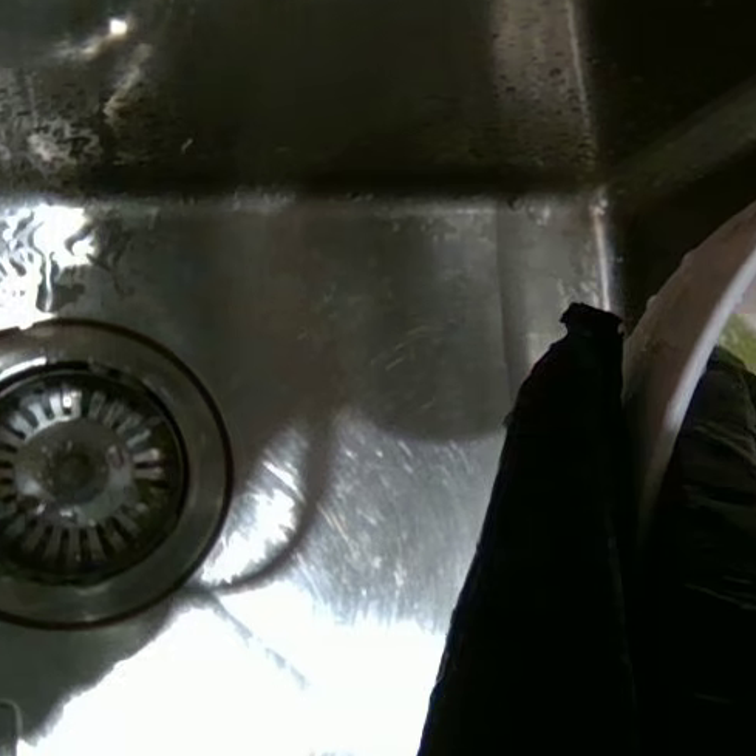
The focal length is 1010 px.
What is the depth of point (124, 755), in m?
0.383
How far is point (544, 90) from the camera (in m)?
0.331
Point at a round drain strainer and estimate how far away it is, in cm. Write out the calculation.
Position in the image: (64, 466)
Edges: (62, 322), (62, 625)
Apparent size = 625 - 322 = 303 px
Actual size ≈ 11.3 cm
Distance from the camera = focal length × actual size / apparent size = 1010 × 11.3 / 303 = 37.7 cm
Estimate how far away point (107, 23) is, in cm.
25.2
